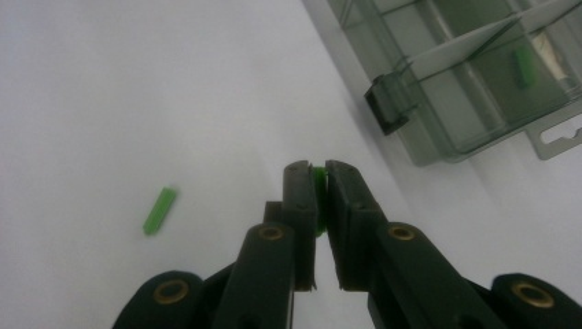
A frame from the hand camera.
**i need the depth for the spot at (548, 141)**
14.1 centimetres

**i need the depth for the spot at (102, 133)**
16.2 centimetres

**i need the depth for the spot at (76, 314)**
14.6 centimetres

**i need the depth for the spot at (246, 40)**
17.6 centimetres

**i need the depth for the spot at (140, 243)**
15.3 centimetres

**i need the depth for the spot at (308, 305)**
15.3 centimetres

